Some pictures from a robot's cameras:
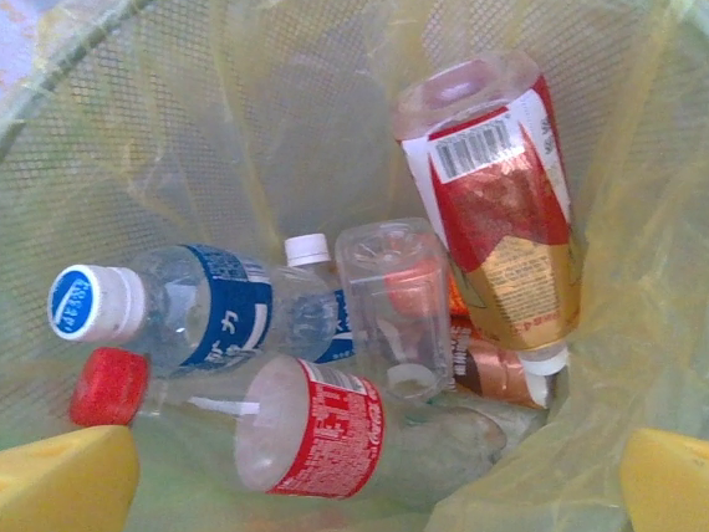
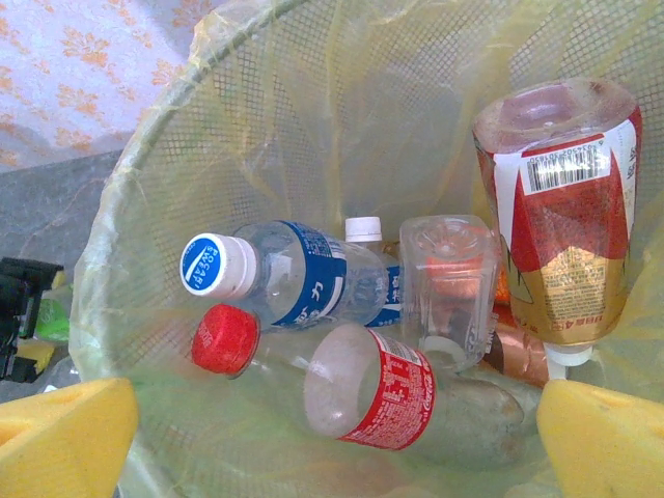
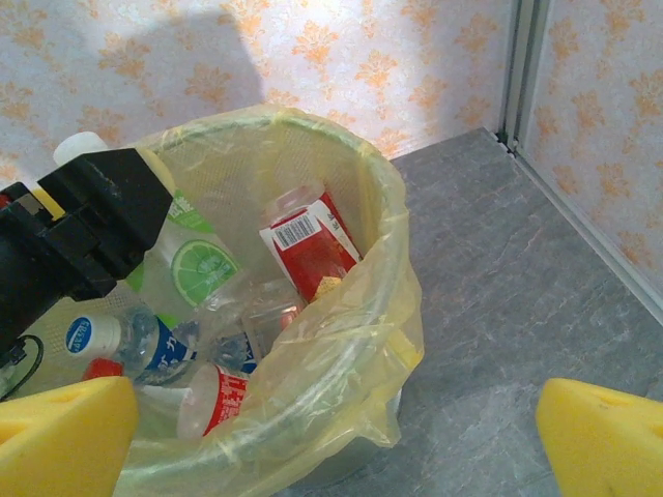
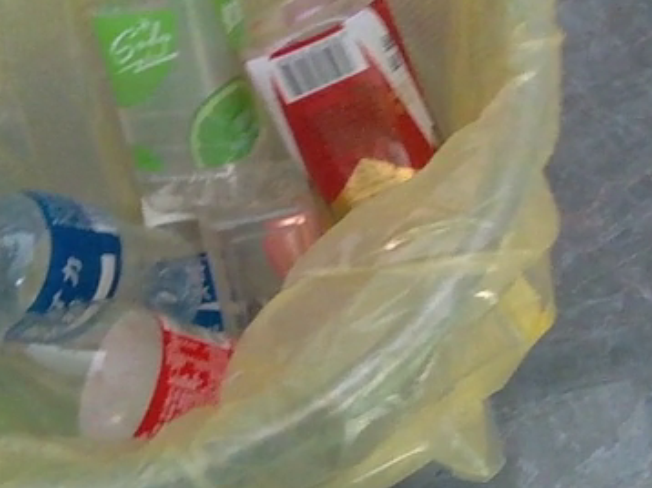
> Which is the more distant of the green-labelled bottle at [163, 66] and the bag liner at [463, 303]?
the green-labelled bottle
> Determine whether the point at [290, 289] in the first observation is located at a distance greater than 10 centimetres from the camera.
yes
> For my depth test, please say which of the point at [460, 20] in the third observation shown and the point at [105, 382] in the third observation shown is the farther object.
the point at [460, 20] in the third observation shown
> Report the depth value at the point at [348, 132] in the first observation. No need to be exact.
29 centimetres
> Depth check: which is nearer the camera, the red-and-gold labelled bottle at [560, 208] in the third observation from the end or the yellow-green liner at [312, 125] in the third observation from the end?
the red-and-gold labelled bottle
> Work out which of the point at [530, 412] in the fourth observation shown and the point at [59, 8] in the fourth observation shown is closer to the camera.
the point at [59, 8] in the fourth observation shown
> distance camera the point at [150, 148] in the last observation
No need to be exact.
31 centimetres
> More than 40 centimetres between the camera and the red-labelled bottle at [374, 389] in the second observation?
no
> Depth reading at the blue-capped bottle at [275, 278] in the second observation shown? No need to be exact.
20 centimetres
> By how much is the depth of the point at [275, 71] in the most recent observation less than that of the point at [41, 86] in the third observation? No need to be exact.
17 centimetres
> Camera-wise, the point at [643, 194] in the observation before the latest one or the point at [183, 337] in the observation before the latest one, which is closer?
the point at [183, 337] in the observation before the latest one
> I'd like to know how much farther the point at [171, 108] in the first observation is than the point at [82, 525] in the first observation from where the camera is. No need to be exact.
16 centimetres
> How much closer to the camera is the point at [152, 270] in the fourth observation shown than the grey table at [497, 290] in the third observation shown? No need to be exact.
13 centimetres
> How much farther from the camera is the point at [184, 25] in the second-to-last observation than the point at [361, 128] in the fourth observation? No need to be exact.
15 centimetres
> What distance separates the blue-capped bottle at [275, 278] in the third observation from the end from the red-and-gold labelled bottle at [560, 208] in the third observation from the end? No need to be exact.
14 centimetres
